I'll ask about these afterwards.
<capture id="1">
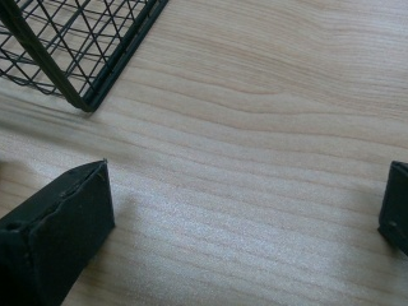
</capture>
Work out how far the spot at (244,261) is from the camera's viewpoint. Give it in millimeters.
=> 89
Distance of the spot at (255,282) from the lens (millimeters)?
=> 86
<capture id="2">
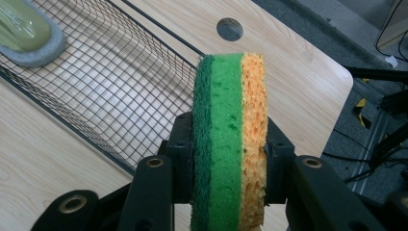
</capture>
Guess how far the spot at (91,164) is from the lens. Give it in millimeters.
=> 281
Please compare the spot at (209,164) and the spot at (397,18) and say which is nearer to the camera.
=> spot at (209,164)
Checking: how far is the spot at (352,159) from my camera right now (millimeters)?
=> 1038
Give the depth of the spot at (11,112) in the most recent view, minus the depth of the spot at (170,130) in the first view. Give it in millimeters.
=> 168
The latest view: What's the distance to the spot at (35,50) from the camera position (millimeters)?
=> 282
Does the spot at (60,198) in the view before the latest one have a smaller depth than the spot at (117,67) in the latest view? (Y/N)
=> Y
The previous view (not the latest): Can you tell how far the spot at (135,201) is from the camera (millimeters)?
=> 100
